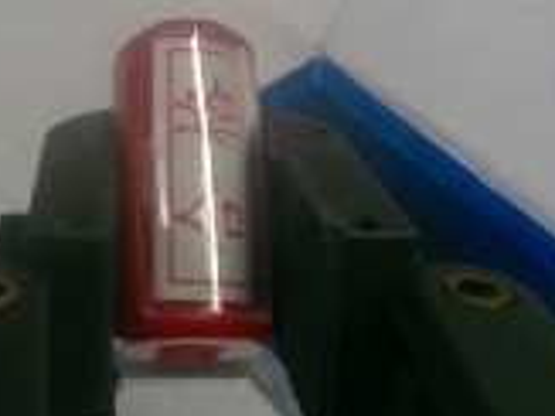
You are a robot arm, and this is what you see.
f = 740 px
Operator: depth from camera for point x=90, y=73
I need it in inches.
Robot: about 10.0 in
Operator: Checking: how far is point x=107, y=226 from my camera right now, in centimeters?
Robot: about 7.6 cm
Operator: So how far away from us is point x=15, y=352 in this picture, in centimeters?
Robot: about 6.0 cm
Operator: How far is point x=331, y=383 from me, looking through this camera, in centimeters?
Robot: about 8.1 cm
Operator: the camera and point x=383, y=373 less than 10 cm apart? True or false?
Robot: true
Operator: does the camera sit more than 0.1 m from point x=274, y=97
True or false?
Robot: true
